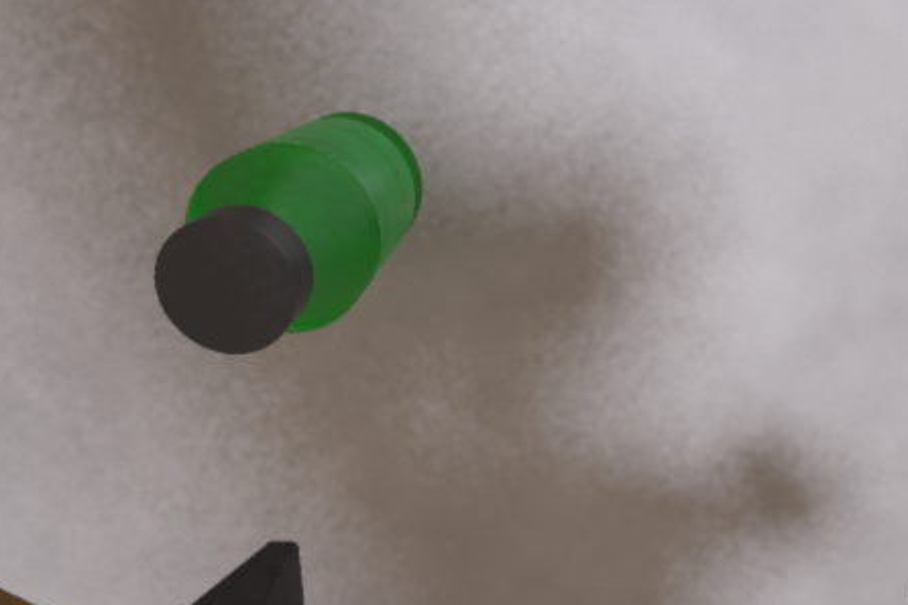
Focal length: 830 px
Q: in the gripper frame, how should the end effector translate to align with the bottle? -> 0.065m left, then 0.034m up
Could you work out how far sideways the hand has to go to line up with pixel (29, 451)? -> 0.210m left
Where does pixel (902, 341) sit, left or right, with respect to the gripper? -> right
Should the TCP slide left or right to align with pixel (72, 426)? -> left
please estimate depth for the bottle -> about 0.179m
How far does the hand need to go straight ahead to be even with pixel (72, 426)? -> about 0.183m
